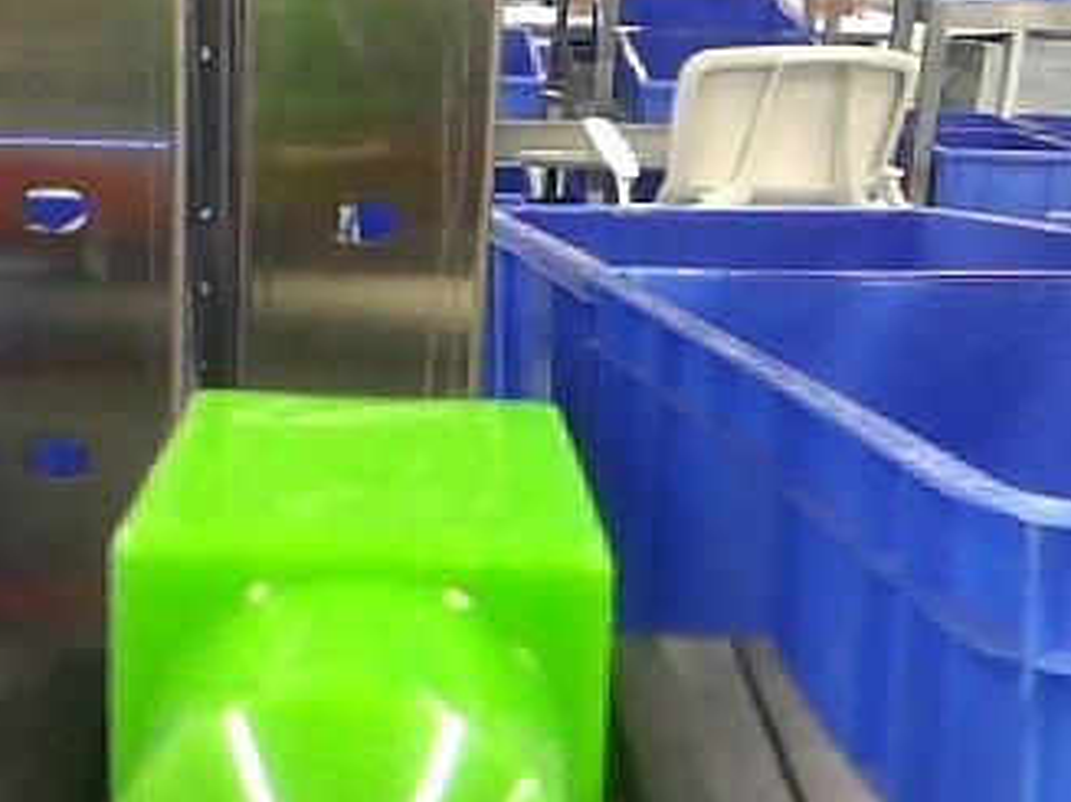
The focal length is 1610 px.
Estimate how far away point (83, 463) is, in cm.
31.4
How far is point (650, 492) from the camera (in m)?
0.54
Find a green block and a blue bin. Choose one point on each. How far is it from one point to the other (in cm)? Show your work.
Green block: at (358, 672), depth ~ 9.2 cm
Blue bin: at (1066, 541), depth ~ 30.1 cm
Gap in the image plane ~ 13.8 cm
Depth gap = 30.1 - 9.2 = 20.9 cm
Distance = sqrt(gap in the image plane**2 + depth gap**2) = sqrt(13.8**2 + 20.9**2) = 25.0 cm
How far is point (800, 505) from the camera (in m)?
0.40
